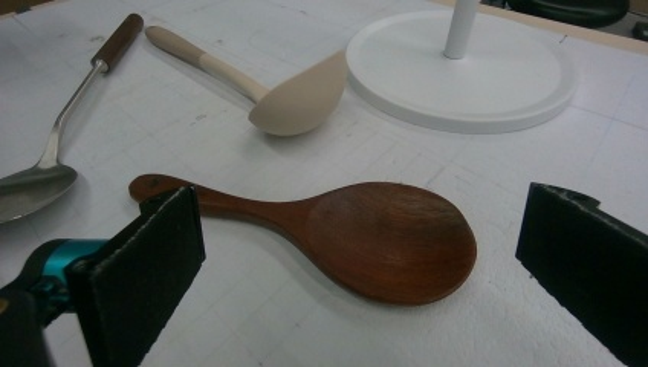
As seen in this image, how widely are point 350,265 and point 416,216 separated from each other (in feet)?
0.155

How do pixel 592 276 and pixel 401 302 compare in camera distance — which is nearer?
pixel 592 276

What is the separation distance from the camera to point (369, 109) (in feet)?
0.915

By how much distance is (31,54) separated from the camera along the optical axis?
1.245 ft

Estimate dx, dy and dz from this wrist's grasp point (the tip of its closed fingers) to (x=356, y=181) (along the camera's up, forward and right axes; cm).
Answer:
(0.8, 11.3, 1.3)

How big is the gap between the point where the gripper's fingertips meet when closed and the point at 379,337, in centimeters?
8.3

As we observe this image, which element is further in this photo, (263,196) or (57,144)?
(57,144)

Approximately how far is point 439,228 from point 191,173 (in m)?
0.169

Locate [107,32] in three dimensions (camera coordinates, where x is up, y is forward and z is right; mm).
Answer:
(186, 410, -270)

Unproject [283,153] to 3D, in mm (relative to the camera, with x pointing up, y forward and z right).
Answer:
(21, 246, -30)

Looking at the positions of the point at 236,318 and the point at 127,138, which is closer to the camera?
the point at 236,318

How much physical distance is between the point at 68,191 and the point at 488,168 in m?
0.291

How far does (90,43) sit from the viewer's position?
39.2cm

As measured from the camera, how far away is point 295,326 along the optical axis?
0.535 ft

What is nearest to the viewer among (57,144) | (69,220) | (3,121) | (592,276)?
(592,276)

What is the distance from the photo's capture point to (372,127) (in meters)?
0.263

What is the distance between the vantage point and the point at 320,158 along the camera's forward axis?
0.241 m

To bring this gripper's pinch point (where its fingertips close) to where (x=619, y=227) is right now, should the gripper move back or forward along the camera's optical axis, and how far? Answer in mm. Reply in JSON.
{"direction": "back", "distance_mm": 48}

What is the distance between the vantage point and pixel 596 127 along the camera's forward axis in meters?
0.252

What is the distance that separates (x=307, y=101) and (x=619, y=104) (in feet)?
0.847

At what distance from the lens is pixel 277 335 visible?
0.525ft

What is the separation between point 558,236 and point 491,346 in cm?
10.1

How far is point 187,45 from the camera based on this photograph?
13.42 inches

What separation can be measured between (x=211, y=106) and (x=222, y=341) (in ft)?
0.662

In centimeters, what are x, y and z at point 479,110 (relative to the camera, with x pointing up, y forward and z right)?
(5.5, 25.3, 11.8)

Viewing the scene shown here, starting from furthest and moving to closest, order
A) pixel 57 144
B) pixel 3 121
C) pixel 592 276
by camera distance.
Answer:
pixel 3 121
pixel 57 144
pixel 592 276

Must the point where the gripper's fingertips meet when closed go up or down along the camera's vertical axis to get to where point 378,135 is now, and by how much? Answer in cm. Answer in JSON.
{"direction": "up", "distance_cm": 4.3}
